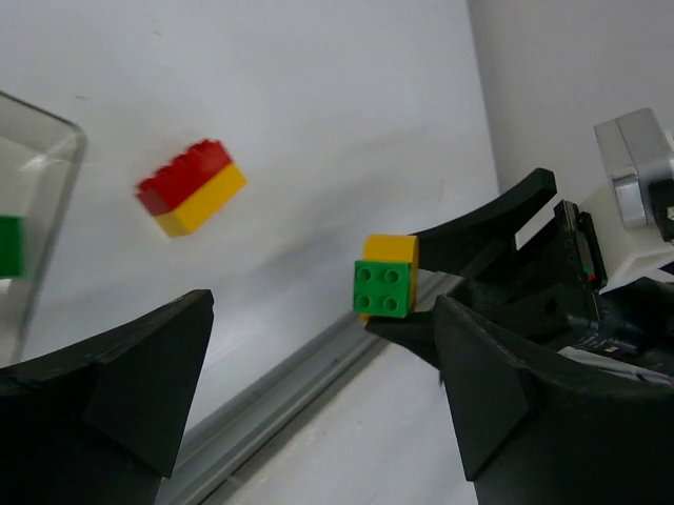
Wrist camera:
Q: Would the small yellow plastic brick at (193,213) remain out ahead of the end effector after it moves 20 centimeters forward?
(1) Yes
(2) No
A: (2)
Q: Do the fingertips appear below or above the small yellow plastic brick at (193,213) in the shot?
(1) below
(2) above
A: (1)
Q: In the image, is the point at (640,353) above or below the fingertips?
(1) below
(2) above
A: (1)
